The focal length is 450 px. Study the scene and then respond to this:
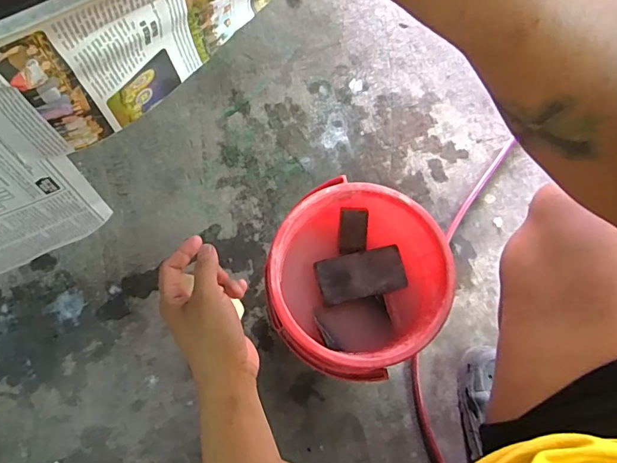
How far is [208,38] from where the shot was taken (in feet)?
1.269

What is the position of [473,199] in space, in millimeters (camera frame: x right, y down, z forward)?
(321, -62, 899)

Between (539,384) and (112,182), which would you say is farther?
(112,182)

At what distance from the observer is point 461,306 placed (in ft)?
2.772

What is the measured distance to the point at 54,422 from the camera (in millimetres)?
725

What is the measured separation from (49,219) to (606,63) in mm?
464

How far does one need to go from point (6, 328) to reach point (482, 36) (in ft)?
2.798

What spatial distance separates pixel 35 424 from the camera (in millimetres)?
723

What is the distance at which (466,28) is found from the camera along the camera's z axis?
0.715 ft

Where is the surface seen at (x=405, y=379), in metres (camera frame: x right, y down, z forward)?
(0.168, 0.259, 0.797)

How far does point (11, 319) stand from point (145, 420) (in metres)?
0.298

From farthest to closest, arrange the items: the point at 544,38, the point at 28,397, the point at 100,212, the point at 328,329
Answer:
1. the point at 28,397
2. the point at 328,329
3. the point at 100,212
4. the point at 544,38

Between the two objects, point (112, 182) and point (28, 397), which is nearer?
point (28, 397)

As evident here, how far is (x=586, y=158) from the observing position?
264 millimetres

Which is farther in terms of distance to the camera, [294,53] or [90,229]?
[294,53]

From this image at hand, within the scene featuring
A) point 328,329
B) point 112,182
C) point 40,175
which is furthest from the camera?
point 112,182

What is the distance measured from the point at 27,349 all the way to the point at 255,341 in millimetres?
395

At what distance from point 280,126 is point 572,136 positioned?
693 millimetres

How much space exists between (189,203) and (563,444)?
66.9 cm

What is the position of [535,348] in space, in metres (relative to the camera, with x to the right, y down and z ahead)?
(0.244, 0.127, 0.503)

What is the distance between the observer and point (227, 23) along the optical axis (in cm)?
39.5

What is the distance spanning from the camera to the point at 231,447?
1.208 feet

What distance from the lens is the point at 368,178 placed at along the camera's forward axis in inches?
35.37
